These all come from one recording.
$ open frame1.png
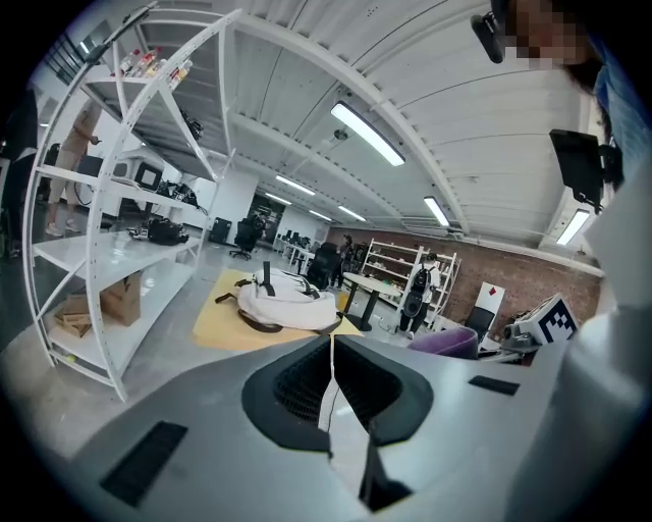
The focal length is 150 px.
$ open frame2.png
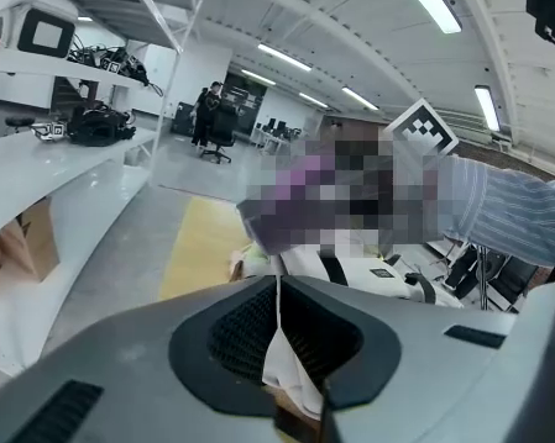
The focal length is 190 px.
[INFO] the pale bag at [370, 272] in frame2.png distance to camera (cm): 32
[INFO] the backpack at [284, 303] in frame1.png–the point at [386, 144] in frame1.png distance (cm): 217
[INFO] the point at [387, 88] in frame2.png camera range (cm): 314
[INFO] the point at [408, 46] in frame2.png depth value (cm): 161
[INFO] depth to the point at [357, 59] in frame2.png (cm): 256
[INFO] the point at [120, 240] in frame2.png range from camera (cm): 112
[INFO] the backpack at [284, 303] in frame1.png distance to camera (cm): 48
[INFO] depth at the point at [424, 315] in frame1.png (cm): 249
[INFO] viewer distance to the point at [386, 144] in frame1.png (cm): 163
